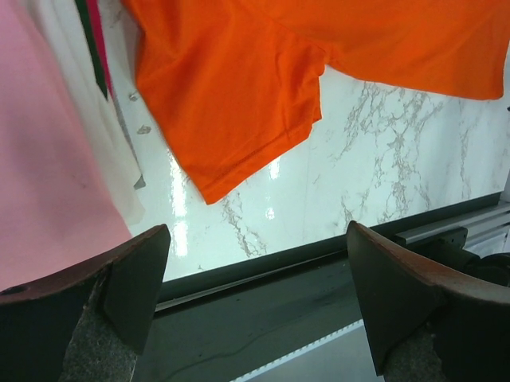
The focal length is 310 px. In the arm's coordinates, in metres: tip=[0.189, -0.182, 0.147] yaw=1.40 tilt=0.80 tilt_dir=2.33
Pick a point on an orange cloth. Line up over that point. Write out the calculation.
Orange cloth: pixel (229, 69)
Spot straight below the gripper: (172, 177)
Gap right in the image ~ 0.053 m
Gap up in the image ~ 0.088 m
Image right, in the arm's axes = (cos(yaw), sin(yaw)) = (cos(1.40), sin(1.40)) = (0.170, 0.985)
Image up, in the arm's axes = (-sin(yaw), cos(yaw)) = (-0.985, 0.170)
Move = gap right * image right + gap up * image up = 0.053 * (0.170, 0.985) + 0.088 * (-0.985, 0.170) = (-0.078, 0.067) m
Goal = tip + move = (0.189, -0.182) + (-0.078, 0.067) = (0.111, -0.115) m
Length of the move = sqrt((-0.078)**2 + 0.067**2) = 0.103 m
Lined up already (within 0.02 m)? 0.103 >= 0.02, so no
